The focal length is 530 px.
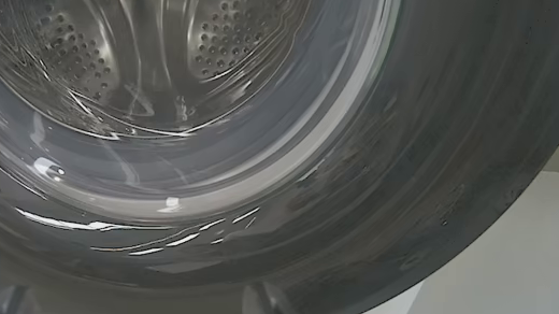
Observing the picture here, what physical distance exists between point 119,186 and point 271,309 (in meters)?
0.361

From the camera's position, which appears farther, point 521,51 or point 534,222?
point 534,222

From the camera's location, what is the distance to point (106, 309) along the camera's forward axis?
40.8 centimetres

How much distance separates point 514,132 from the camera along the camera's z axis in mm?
342

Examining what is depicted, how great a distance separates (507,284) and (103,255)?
88.1 centimetres

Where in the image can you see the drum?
(139,20)

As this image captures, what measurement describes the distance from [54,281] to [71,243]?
1.48 inches

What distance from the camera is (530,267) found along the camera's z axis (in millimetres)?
1149

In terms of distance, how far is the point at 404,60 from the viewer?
379 mm

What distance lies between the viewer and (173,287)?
0.429 meters

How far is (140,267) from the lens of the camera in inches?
16.65

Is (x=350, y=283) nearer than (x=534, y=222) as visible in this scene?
Yes

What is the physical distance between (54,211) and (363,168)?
23.8 centimetres

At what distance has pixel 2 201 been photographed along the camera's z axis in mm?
380

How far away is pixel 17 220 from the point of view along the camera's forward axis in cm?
38.6

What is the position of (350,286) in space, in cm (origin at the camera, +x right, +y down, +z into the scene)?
(5.2, 9.4, 39.0)

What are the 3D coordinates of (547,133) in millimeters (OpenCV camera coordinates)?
(144, -10, 336)

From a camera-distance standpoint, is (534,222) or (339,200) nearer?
(339,200)
